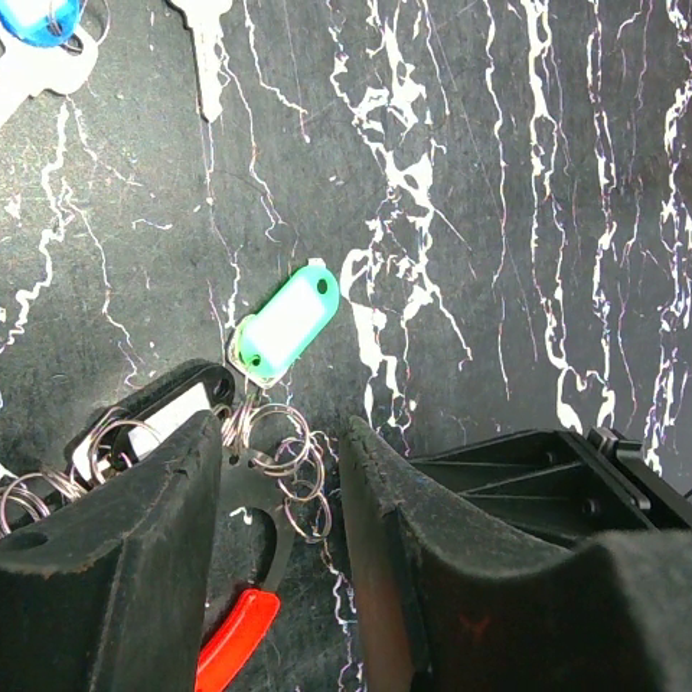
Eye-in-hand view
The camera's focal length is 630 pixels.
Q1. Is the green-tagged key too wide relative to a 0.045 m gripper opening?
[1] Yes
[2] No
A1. 2

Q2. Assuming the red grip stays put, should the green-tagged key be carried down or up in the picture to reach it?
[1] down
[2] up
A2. 1

